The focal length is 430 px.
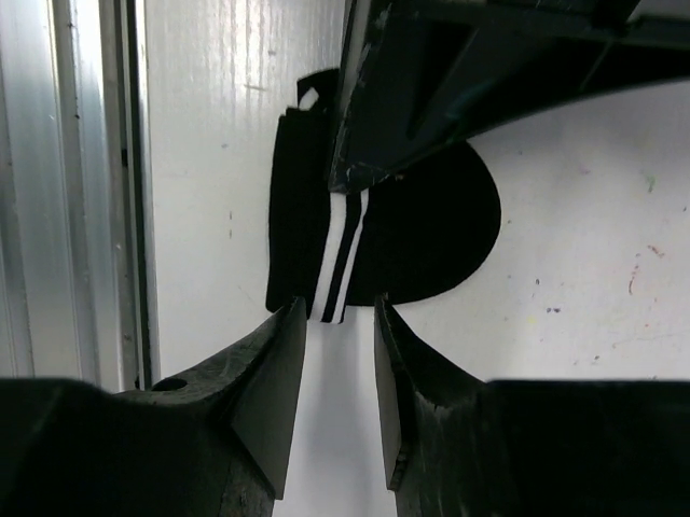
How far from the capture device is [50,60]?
0.165m

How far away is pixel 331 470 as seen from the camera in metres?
0.206

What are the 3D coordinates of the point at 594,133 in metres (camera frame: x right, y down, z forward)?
(0.102, -0.052, 0.178)

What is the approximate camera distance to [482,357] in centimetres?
19.7

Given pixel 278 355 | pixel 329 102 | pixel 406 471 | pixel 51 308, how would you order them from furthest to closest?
pixel 51 308 → pixel 329 102 → pixel 278 355 → pixel 406 471

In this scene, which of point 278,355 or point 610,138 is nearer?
point 278,355

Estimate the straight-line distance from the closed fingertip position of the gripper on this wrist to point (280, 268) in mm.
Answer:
44

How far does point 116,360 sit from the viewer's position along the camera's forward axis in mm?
191

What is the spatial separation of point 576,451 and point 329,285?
0.153 meters

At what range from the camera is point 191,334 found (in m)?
0.191

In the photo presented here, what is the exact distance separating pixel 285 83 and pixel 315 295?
0.291 ft

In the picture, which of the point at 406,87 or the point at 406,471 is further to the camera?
the point at 406,87

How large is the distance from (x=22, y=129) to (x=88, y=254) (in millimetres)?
56

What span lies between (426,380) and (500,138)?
0.433 ft

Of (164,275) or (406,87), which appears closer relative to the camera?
(406,87)

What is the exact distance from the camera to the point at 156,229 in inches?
7.15

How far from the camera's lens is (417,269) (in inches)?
7.26

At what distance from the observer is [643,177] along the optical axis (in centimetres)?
18.2

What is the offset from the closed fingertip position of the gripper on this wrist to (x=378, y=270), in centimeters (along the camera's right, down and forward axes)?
(1.6, -1.2, 3.5)

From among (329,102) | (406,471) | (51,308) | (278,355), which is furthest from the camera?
(51,308)

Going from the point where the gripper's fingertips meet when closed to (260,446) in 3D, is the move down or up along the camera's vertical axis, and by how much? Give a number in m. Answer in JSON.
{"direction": "down", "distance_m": 0.021}

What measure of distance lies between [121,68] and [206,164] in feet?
0.162

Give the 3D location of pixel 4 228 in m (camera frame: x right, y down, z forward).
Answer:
(-0.147, -0.012, 0.177)

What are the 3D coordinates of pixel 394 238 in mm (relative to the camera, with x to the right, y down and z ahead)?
(17, -8, 181)

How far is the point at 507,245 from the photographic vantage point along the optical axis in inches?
7.35

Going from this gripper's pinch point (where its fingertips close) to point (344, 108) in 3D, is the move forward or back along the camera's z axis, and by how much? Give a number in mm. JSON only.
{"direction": "back", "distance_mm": 24}

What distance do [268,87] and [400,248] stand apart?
0.085m
